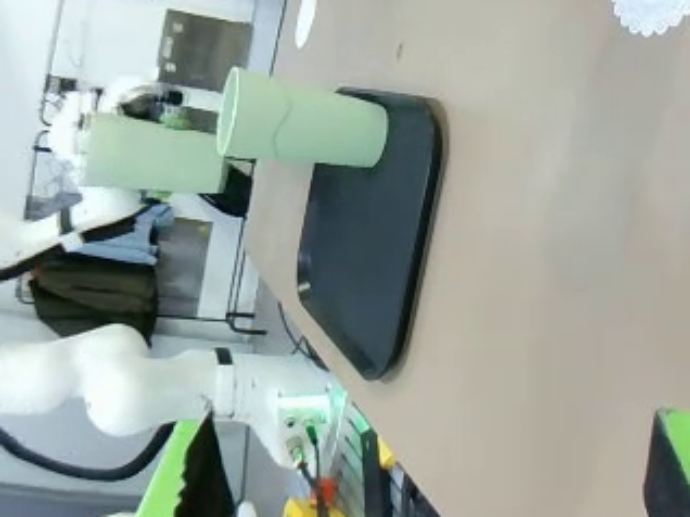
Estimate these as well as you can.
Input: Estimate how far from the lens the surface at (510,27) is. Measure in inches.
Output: 22.5 inches
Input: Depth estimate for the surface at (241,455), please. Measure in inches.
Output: 190.6 inches
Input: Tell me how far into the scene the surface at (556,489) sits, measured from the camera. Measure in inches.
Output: 17.8 inches
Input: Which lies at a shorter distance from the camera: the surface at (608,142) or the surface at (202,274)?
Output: the surface at (608,142)
